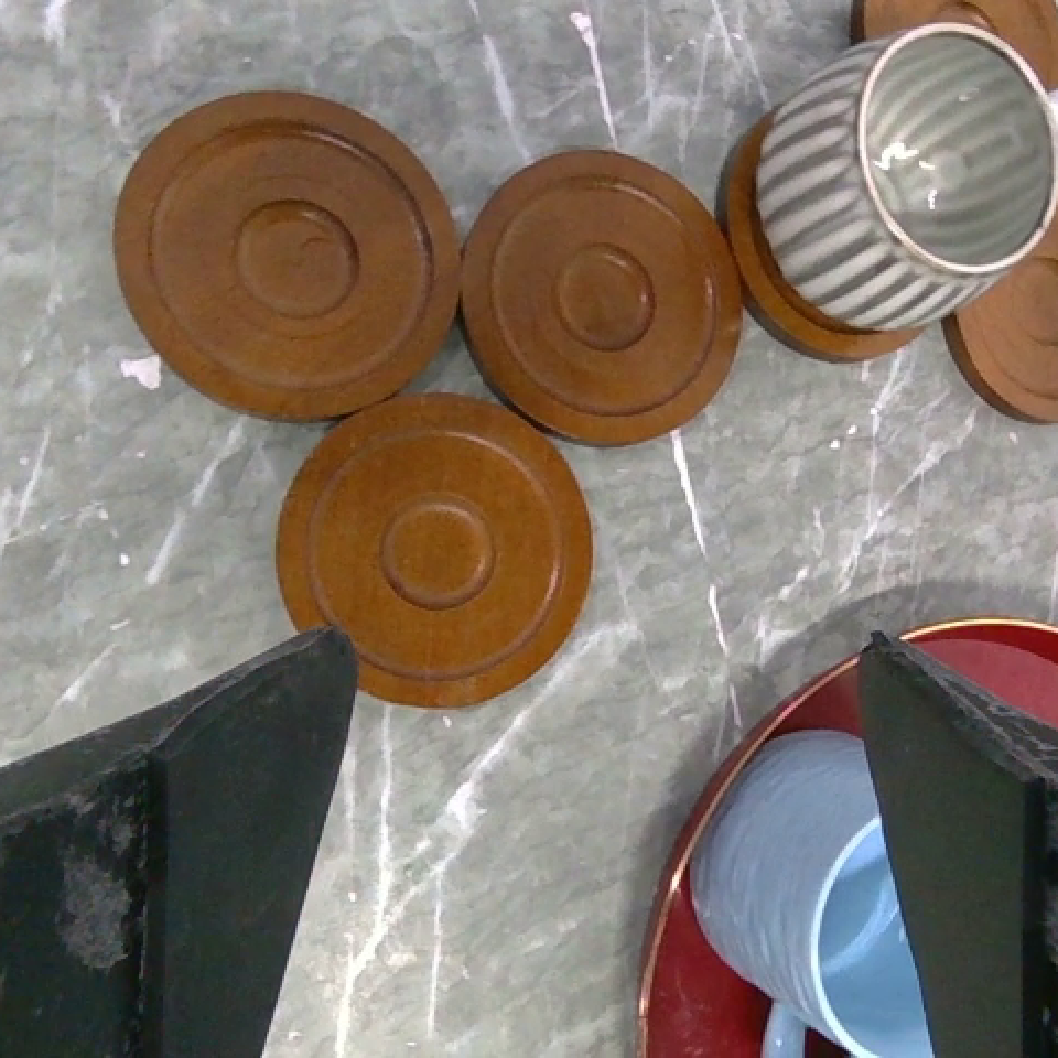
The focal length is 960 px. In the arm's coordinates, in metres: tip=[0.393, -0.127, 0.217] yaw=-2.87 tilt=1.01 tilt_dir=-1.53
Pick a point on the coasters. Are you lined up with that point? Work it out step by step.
Coasters: pixel (598, 294)
Where the gripper would land if it went straight down: (425, 627)
Offset right in the picture ≈ 0.059 m
Offset up in the picture ≈ 0.125 m
Picture right, in the arm's axes = (cos(yaw), sin(yaw)) = (cos(-2.87), sin(-2.87)) = (-0.963, -0.268)
Picture up, in the arm's axes = (-sin(yaw), cos(yaw)) = (0.268, -0.963)
Move = offset right × picture right + offset up × picture up = 0.059 × (-0.963, -0.268) + 0.125 × (0.268, -0.963) = (-0.023, -0.136) m
New position = tip + move = (0.393, -0.127) + (-0.023, -0.136) = (0.370, -0.263) m
Distance to move = √((-0.023)² + (-0.136)²) = 0.138 m
Lined up (within 0.02 m)? 0.138 ≥ 0.02, so no
